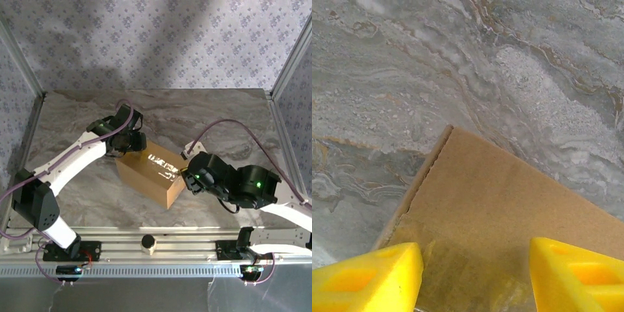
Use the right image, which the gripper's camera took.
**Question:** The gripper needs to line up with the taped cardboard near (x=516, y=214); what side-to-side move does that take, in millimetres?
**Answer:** Right by 20 mm

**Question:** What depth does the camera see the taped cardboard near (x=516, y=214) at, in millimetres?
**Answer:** 110 mm

